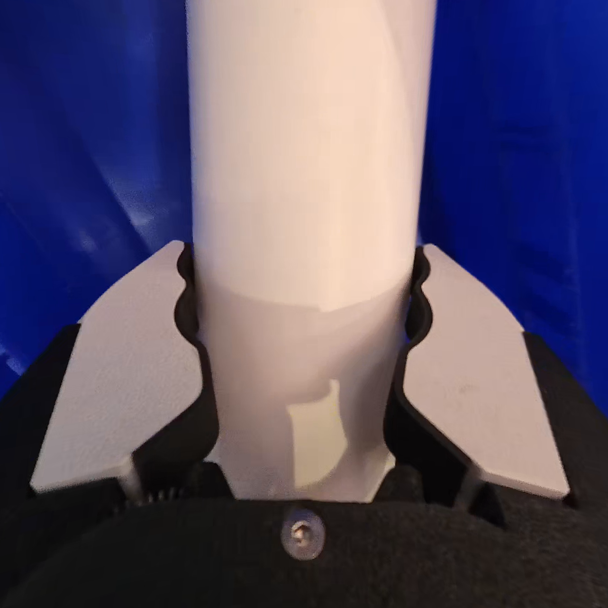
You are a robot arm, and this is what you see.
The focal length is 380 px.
Query: How far off is point (17,95) from whoever took this picture (metres)? Answer in a sentence.
Result: Point (17,95) lies at roughly 0.141 metres from the camera.
Query: Which is nearer to us in this shot, point (278,359) or point (140,574)? Answer in a sentence.
Result: When point (278,359) and point (140,574) are compared by distance to the camera, the closer is point (140,574).
Query: Not the pixel distance, the real one: how far is point (278,359) from point (390,546) (metres)? Answer in a sentence.
Result: Between point (278,359) and point (390,546), the distance is 0.060 metres.
